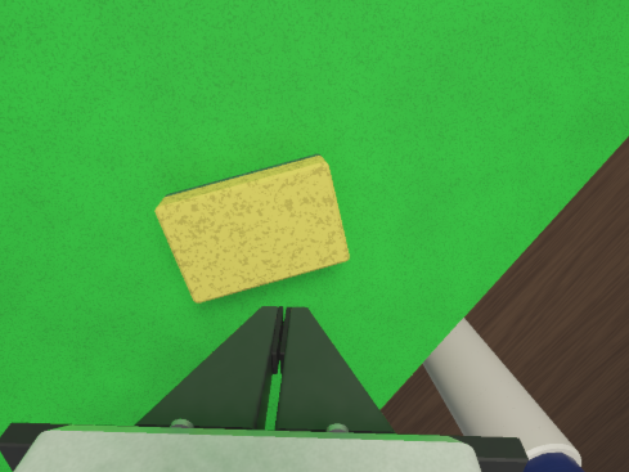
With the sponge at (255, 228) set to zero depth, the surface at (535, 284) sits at 85.7 cm.
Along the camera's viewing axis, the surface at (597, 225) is 104.9 cm out.
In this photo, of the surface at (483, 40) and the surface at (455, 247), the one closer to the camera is the surface at (483, 40).
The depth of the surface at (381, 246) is 29.0 cm.
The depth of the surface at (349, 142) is 25.7 cm.
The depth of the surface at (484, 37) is 24.4 cm.
